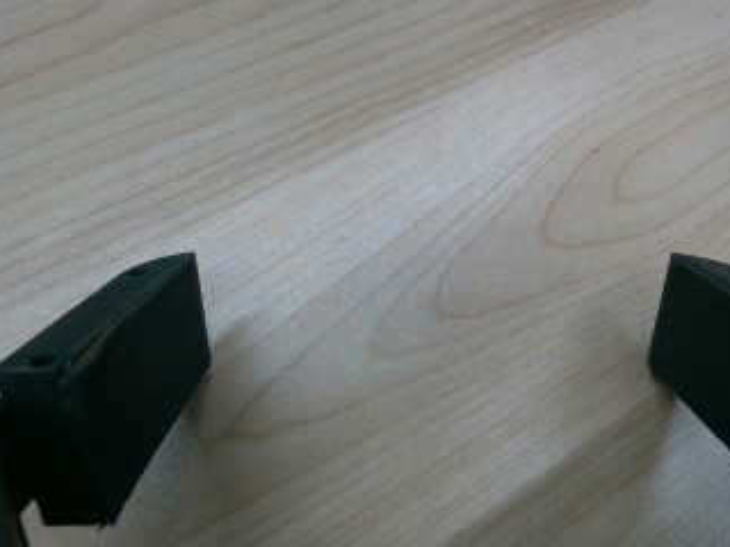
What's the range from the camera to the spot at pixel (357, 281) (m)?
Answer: Approx. 0.138 meters.
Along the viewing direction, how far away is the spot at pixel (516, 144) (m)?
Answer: Approx. 0.160 meters.
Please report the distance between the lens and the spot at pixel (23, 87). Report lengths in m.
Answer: Approx. 0.169 meters.
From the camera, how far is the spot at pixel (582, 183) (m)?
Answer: Approx. 0.152 meters.
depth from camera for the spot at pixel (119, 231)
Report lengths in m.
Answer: Approx. 0.144 meters.
